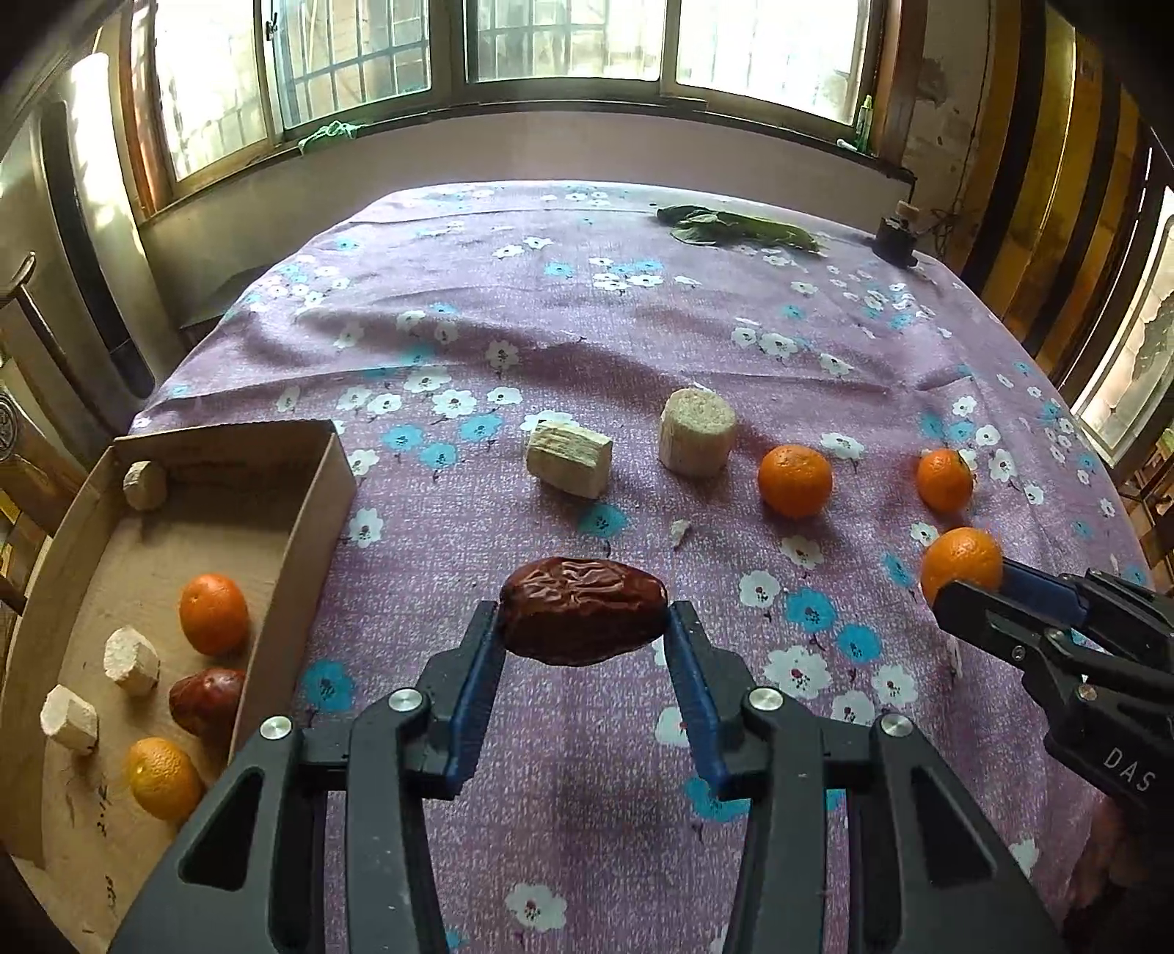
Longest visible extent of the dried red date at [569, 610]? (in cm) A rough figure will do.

approximately 4 centimetres

